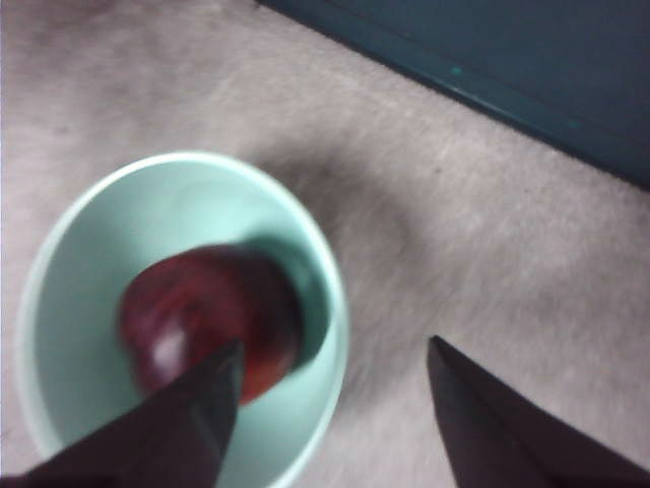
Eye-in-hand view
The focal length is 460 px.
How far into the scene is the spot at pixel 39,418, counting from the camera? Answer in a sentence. The range from the camera to the spot at pixel 39,418 is 6.1 inches.
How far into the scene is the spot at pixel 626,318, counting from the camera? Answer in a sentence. The range from the camera to the spot at pixel 626,318 is 6.5 inches.
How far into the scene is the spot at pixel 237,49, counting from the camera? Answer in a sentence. The range from the camera to the spot at pixel 237,49 is 8.6 inches.
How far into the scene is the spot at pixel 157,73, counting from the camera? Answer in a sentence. The range from the camera to the spot at pixel 157,73 is 9.0 inches.
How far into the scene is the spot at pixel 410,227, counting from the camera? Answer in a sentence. The range from the camera to the spot at pixel 410,227 is 7.4 inches.
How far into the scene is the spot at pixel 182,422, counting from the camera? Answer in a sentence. The range from the camera to the spot at pixel 182,422 is 3.3 inches.
